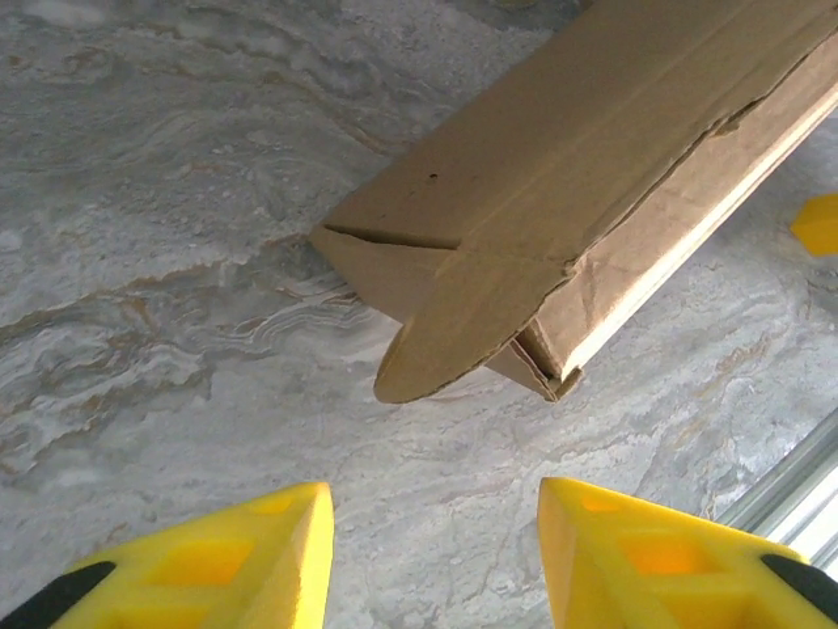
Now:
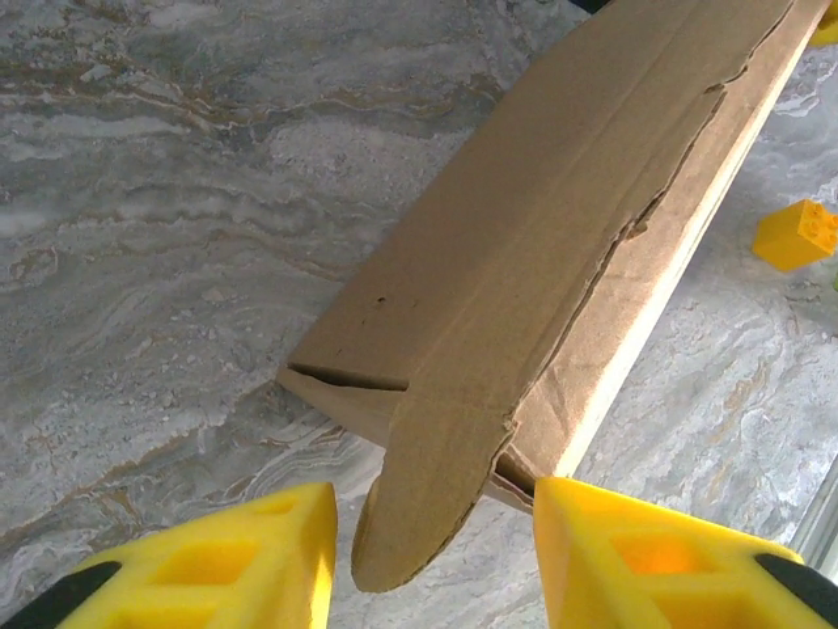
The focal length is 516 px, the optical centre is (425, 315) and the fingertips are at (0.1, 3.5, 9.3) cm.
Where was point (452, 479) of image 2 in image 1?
[498, 312]
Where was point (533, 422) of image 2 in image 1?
[562, 307]
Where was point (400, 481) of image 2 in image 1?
[439, 316]
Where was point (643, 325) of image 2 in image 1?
[682, 250]
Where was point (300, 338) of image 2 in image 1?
[335, 201]
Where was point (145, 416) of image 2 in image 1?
[174, 238]
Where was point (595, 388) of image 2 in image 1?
[624, 293]
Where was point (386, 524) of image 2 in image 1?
[418, 349]
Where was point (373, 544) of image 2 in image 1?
[401, 365]
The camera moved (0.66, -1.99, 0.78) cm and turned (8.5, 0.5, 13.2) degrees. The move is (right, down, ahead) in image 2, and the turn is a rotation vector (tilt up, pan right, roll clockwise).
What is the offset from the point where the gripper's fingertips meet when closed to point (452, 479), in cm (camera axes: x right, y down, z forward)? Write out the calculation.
In image 1: (498, 312)
Lens distortion: small
Without the rotation = (498, 312) rotated by (-8.5, -0.5, -13.2) degrees = (500, 372)
Disparity in y = 372 - 479 = -107 px
Pixels from centre = 372 - 315 = 57 px
Depth = (focal length · move down - pixels from centre · move ahead) / disparity = (516 · (-1.99) - 57 · 0.78) / (-107) = (-1026.84 - 44.46) / (-107) = -1071.3 / (-107) = 10.0 cm
Right of the camera = (x - centre x) · depth / focal length = (452 - 425) · 10.0 / 516 = 0.5 cm
Down from the camera = (y - centre y) · depth / focal length = (479 - 315) · 10.0 / 516 = 3.2 cm
From the fingertips = (right, down, depth) - fingertips = (0.5, 3.2, 10.0) - (0.1, 3.5, 9.3) = (0.4, -0.3, 0.7) cm
Is that point where the fingertips would close? maybe
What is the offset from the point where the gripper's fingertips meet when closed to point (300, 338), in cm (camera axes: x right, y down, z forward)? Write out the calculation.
In image 1: (335, 201)
Lens distortion: small
Without the rotation = (335, 201) rotated by (-8.5, -0.5, -13.2) degrees = (317, 302)
Disparity in y = 302 - 338 = -36 px
Pixels from centre = 302 - 315 = -13 px
Depth = (focal length · move down - pixels from centre · move ahead) / disparity = (516 · (-1.99) - (-13) · 0.78) / (-36) = (-1026.84 - (-10.14)) / (-36) = -1016.7 / (-36) = 28.2 cm
Right of the camera = (x - centre x) · depth / focal length = (300 - 425) · 28.2 / 516 = -6.8 cm
Down from the camera = (y - centre y) · depth / focal length = (338 - 315) · 28.2 / 516 = 1.3 cm
From the fingertips = (right, down, depth) - fingertips = (-6.8, 1.3, 28.2) - (0.1, 3.5, 9.3) = (-6.9, -2.2, 18.9) cm
Is that point where the fingertips would close? no
